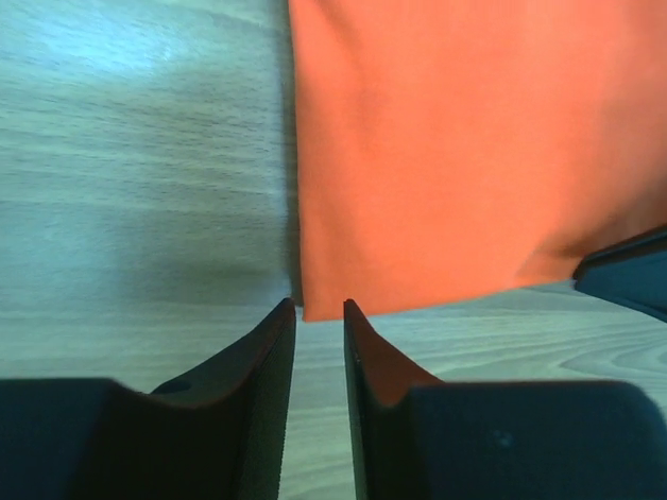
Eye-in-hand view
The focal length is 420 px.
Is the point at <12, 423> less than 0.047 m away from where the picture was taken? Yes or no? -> Yes
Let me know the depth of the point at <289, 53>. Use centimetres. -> 14.8 cm
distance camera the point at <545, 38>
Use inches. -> 6.7 in
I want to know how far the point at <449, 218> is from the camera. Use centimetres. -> 18.8 cm
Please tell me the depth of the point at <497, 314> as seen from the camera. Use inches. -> 8.7 in
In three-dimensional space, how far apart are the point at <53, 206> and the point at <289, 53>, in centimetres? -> 9.7 cm
